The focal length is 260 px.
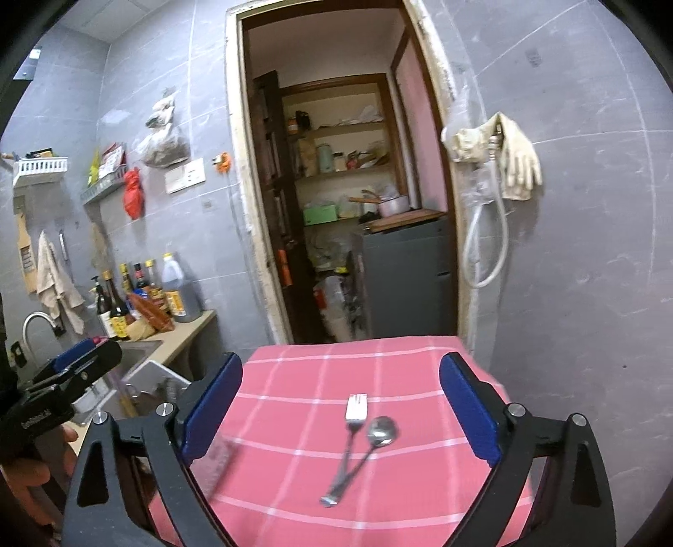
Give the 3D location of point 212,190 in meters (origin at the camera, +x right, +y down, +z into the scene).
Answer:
(-0.423, -0.314, 0.761)

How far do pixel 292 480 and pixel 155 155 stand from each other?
956 mm

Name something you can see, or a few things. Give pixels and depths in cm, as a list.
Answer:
- pink-clothed desk (294, 378): 45.9 cm
- fork (352, 437): 32.2 cm

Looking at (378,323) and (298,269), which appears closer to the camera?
(378,323)

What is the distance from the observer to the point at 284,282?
1.003 m

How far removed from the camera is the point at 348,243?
2.046 metres

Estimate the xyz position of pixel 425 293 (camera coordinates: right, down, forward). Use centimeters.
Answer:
(44.2, 4.8, 126.3)

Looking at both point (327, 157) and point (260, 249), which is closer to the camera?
point (260, 249)

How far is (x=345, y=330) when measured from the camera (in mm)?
1896

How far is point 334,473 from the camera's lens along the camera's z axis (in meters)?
0.265

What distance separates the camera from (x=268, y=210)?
2.986ft

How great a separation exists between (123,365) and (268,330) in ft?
1.963

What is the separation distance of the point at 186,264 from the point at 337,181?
1.506 metres

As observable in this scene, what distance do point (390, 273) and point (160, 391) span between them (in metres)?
1.110

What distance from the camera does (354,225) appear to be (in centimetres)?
203.7

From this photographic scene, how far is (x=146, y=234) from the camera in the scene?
80.3 cm

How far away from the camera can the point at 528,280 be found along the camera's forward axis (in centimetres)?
63.9

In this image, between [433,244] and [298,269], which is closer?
[433,244]
